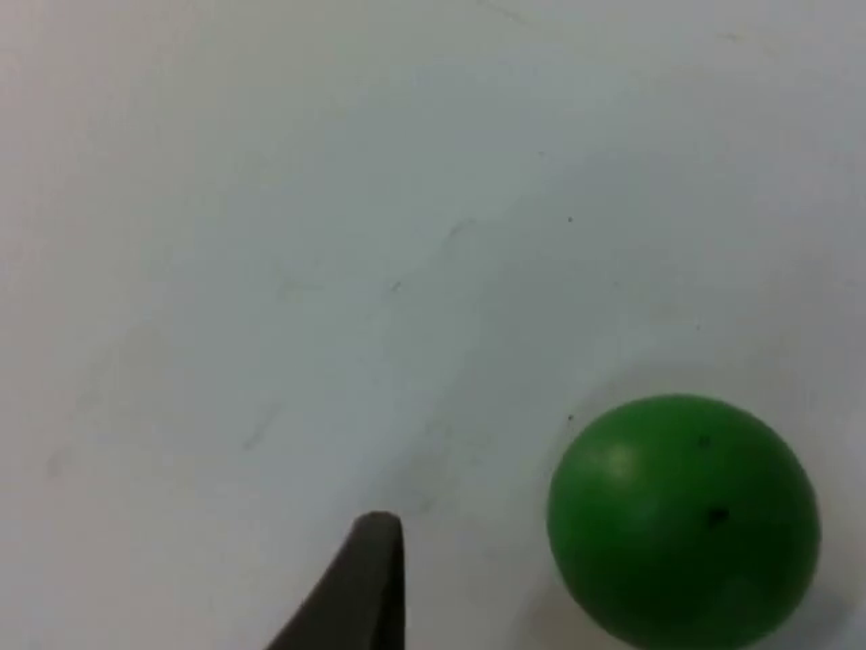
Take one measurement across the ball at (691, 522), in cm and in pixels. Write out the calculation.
Actual size ≈ 4.5 cm
Endpoints: (547, 522), (819, 522)
Size in the image = 819 − 547 = 272 px
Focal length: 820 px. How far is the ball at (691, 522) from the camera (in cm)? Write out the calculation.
Distance from the camera = focal length × actual size / size in the image = 820 × 4.5 / 272 = 13.6 cm
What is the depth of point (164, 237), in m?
0.184
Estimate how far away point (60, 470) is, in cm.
16.2
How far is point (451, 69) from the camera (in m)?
0.204
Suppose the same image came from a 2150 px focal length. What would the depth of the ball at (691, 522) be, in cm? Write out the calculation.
Distance from the camera = focal length × actual size / size in the image = 2150 × 4.5 / 272 = 35.6 cm
